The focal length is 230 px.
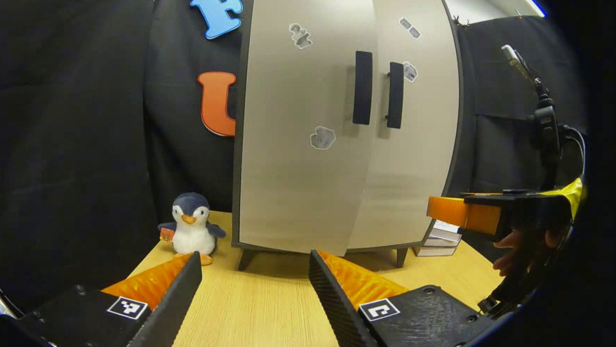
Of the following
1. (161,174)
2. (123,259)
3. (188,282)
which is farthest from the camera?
(161,174)

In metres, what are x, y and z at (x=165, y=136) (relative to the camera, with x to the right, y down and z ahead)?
(-0.608, -0.176, 0.810)

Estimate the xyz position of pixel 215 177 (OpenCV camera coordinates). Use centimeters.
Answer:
(-41.6, 2.4, 95.0)

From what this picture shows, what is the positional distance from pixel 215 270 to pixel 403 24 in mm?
842

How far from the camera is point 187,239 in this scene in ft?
1.82

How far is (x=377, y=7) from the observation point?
0.33 meters

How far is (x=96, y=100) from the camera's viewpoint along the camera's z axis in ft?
1.49

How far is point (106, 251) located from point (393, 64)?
112.7cm

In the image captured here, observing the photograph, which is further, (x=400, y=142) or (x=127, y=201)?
(x=127, y=201)

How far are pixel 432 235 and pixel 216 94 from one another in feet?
3.40

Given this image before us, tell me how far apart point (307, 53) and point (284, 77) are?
67 millimetres

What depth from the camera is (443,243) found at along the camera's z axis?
0.65m

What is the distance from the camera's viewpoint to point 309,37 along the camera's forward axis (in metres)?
0.34

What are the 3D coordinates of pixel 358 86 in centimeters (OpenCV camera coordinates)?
(9.1, -16.5, 35.0)

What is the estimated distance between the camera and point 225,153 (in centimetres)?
92.9

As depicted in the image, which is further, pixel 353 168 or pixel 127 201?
pixel 127 201

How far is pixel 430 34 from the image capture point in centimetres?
35.9

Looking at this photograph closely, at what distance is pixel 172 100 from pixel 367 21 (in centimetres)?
81.3

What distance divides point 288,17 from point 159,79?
2.289ft

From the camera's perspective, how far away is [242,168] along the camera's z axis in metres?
0.42

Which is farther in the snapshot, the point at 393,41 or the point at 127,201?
the point at 127,201

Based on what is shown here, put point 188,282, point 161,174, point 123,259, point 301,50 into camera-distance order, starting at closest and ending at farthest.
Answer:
point 188,282 < point 301,50 < point 123,259 < point 161,174

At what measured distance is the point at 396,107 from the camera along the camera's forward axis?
389 mm
